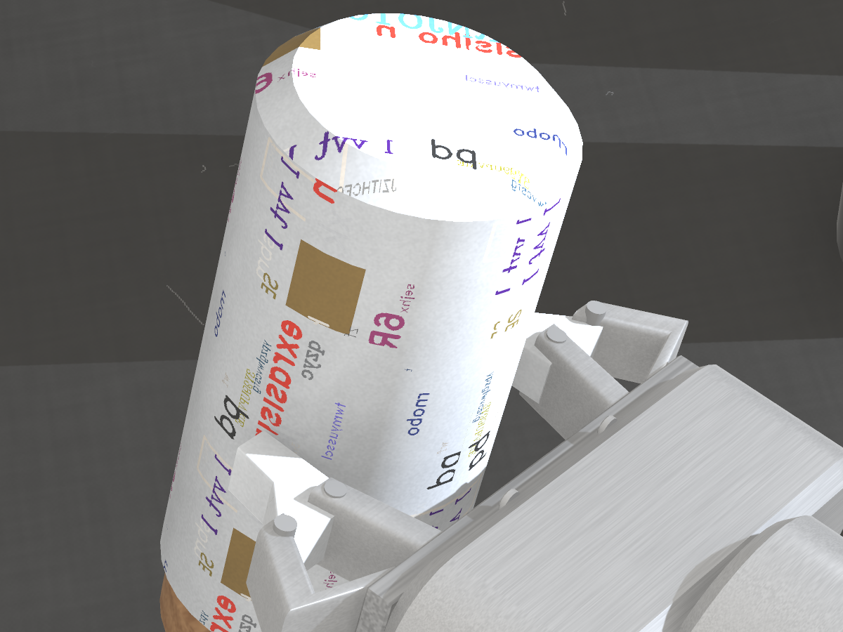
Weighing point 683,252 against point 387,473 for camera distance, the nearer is point 387,473.
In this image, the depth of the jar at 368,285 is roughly 0.495 meters.
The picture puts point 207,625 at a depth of 0.563 meters.
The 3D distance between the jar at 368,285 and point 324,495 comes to 0.044 meters.
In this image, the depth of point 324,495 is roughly 0.510 meters.
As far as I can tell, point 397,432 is 0.519 meters from the camera.
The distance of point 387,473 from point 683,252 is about 0.463 meters.
